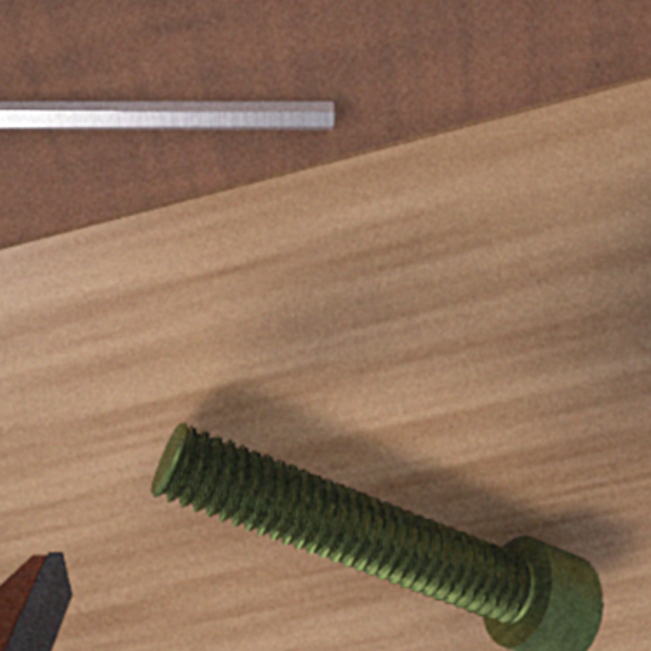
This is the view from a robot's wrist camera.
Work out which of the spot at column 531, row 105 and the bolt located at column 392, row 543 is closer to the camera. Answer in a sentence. When the spot at column 531, row 105 and the bolt located at column 392, row 543 are compared by distance to the camera, the closer is the spot at column 531, row 105.
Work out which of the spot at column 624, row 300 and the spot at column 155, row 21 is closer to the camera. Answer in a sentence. When the spot at column 624, row 300 and the spot at column 155, row 21 are compared by distance to the camera, the closer is the spot at column 155, row 21.
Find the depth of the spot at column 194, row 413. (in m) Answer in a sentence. The spot at column 194, row 413 has a depth from the camera of 0.153 m.
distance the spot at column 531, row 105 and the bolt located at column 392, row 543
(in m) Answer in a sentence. The actual distance between the spot at column 531, row 105 and the bolt located at column 392, row 543 is close to 0.089 m.
